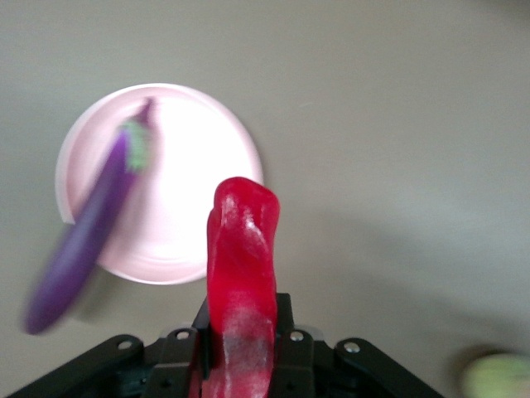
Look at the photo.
Drawing a vertical line through the chili located at x=243, y=257, how many of the purple eggplant and the chili located at x=243, y=257 lie strictly to its right in the picture: one or none?
none

Asked to hand over the left-hand one of the two as seen in the picture, which would you give, the chili located at x=243, y=257 or the purple eggplant?
the purple eggplant

Judging sizes from this photo as if everything were the same distance away, would you overestimate or underestimate the size of the purple eggplant relative to the chili located at x=243, y=257?
underestimate

